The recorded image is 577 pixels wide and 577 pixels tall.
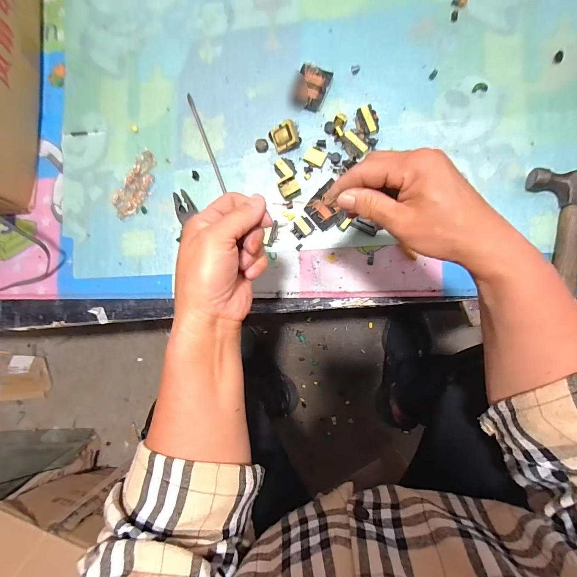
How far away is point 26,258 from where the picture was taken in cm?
54.9

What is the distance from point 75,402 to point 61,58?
2.567 ft

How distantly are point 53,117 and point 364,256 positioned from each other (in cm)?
59.4

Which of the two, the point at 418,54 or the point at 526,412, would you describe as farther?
the point at 418,54

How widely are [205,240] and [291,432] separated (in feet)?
2.10

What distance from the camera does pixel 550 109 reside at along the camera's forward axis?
0.44 meters

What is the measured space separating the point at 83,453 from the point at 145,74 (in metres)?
0.81

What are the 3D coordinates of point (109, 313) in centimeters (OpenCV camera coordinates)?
(-30.1, 4.3, 53.3)

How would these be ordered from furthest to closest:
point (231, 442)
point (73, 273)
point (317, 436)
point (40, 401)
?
point (40, 401)
point (317, 436)
point (73, 273)
point (231, 442)

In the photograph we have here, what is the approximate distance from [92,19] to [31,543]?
33.76 inches

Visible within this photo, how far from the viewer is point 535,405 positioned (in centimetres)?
22.4

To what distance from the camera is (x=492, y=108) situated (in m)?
0.45

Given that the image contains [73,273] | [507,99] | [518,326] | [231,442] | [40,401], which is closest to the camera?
[518,326]

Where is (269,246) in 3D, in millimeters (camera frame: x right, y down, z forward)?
(-29, -64, 487)

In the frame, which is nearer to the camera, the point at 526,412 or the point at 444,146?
the point at 526,412

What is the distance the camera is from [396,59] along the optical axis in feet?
1.55

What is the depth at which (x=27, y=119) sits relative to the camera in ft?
1.74

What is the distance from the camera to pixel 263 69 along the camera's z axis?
19.90 inches

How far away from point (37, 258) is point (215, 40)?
1.556 ft

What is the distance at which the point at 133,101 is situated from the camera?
0.54 meters

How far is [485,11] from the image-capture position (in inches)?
18.12

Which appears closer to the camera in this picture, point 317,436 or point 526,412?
point 526,412

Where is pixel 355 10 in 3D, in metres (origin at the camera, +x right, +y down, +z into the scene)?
(0.103, -0.425, 0.486)
